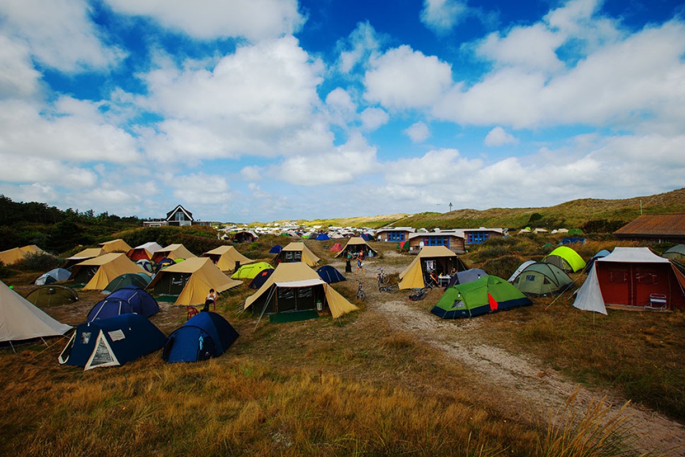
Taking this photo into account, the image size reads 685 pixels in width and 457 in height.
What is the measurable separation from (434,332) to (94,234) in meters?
52.7

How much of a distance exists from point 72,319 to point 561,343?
19.9 m

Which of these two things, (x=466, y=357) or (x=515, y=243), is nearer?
(x=466, y=357)

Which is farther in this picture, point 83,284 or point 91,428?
point 83,284

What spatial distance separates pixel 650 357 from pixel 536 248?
86.6 feet

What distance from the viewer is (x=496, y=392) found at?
6.73 metres

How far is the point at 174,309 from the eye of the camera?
15.9 metres

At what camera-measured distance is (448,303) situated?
12.6 m

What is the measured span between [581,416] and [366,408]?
4.13m

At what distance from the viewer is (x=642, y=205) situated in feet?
175

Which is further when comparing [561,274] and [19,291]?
[19,291]

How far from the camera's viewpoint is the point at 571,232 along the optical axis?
4229cm

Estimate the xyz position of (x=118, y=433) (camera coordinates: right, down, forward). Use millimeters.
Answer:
(-3681, 3378, 4894)

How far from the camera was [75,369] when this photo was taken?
353 inches

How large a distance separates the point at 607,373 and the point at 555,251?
16.3 meters

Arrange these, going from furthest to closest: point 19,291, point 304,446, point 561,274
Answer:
point 19,291 > point 561,274 > point 304,446

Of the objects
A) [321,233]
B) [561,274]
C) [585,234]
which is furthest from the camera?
[321,233]

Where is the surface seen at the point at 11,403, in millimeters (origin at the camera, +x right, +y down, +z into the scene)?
(-6900, 3665, 6212)

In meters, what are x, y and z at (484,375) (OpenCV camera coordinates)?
(3.63, 3.77, 7.62)

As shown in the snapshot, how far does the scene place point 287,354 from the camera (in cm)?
975

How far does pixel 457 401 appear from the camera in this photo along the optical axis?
6.03 meters

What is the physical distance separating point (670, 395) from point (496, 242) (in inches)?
1255

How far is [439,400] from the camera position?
19.9ft
